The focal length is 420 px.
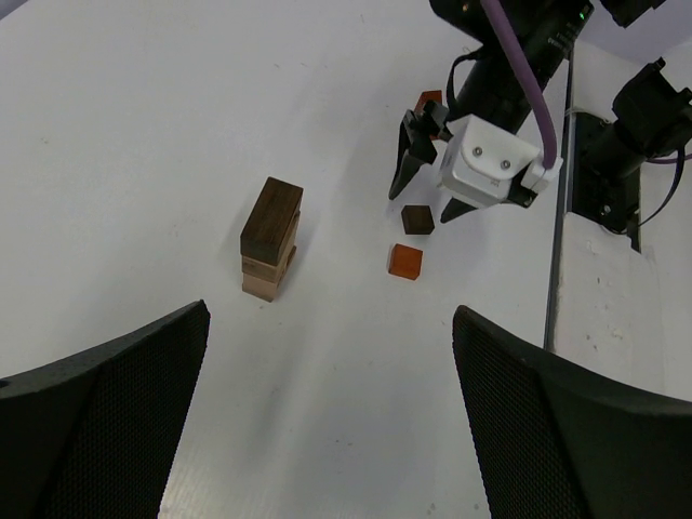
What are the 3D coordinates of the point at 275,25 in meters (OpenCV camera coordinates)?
(-0.096, -0.327, 0.580)

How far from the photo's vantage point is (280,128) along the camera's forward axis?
1.632ft

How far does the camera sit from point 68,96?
454 mm

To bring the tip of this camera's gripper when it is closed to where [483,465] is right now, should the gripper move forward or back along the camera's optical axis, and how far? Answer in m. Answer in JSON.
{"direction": "back", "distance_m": 0.036}

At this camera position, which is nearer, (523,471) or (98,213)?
(523,471)

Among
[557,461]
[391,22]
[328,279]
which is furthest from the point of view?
[391,22]

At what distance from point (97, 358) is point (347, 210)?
383 mm

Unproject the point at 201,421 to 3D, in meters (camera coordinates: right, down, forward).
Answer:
(-0.115, 0.128, 0.339)

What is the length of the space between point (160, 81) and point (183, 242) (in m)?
0.219

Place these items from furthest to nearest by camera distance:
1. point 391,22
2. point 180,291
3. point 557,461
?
point 391,22 → point 180,291 → point 557,461

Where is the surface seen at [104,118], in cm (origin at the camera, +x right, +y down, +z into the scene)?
(-25.9, -15.5, 45.1)

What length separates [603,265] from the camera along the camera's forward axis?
1.643 feet

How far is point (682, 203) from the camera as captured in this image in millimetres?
602

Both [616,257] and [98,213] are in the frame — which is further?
[616,257]

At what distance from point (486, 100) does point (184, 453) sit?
0.354 m

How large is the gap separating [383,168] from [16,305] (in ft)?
1.259

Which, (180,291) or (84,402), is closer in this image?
(84,402)

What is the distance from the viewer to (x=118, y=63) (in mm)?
490

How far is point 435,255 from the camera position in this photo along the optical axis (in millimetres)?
461

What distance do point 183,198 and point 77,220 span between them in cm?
9.7

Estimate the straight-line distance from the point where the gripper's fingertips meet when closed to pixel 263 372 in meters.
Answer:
0.240

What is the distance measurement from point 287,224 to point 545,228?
350 mm

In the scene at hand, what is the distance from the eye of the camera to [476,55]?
31.7 cm

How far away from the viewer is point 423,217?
1.519ft

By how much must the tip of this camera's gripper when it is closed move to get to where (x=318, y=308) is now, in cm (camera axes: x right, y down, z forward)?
(-1.9, 2.7, 25.6)

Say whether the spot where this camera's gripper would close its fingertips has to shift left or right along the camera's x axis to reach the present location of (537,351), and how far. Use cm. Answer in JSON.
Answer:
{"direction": "right", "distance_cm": 5.1}

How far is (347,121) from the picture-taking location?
52.6 cm
